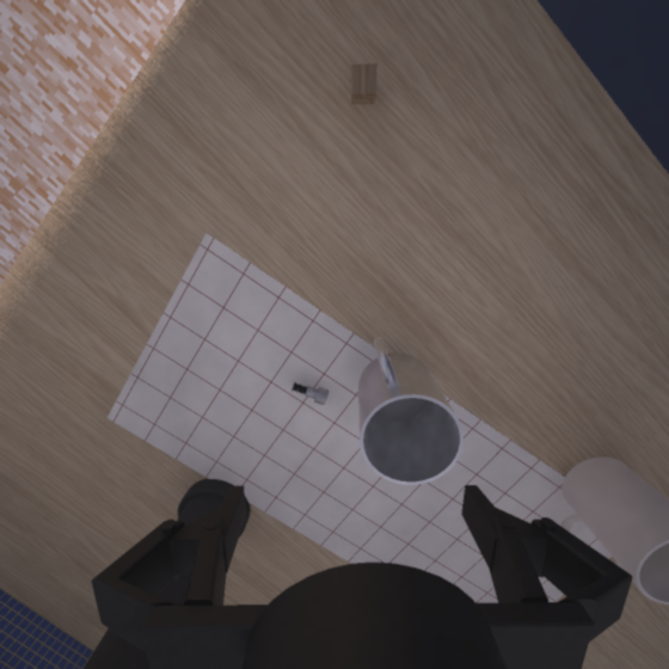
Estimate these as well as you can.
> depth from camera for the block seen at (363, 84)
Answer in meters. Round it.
0.28 meters.
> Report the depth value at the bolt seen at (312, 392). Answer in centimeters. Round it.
37 centimeters.
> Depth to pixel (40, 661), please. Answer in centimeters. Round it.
48 centimeters.
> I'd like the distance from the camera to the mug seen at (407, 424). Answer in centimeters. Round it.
37 centimeters.
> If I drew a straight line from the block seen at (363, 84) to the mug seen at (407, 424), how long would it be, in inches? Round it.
13 inches.
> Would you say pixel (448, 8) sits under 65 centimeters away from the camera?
Yes.
